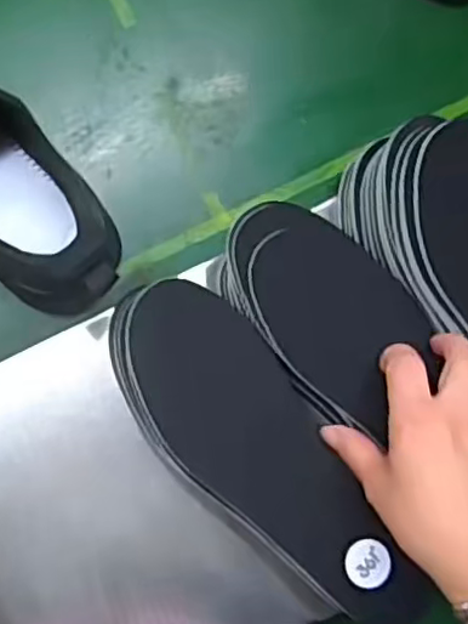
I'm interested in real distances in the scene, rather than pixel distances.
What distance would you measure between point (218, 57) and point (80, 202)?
0.578ft

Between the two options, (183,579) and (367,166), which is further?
(183,579)

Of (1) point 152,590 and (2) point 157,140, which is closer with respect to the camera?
(2) point 157,140

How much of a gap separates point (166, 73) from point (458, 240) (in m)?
0.222

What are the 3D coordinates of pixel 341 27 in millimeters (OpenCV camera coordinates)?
(76, -203, 522)

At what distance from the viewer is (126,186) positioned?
49.0 cm

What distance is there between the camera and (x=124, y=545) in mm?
558

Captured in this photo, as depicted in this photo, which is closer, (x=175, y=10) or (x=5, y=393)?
(x=175, y=10)

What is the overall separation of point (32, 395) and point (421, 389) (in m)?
0.306

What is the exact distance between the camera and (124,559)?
55.5 centimetres

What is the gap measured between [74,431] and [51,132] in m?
0.235

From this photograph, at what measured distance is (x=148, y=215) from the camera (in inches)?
19.41

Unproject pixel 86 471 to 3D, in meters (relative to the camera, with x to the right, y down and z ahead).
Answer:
(-0.115, 0.123, 0.569)

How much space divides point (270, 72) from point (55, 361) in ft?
0.901

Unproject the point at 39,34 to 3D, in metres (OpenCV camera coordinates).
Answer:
(-0.133, -0.190, 0.476)

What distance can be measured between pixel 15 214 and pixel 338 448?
242 mm

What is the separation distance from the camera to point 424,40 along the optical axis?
0.537 meters

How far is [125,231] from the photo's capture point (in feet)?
1.605

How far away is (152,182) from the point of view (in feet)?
1.622

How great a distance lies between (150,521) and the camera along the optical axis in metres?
0.559

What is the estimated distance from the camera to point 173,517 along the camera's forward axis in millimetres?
554
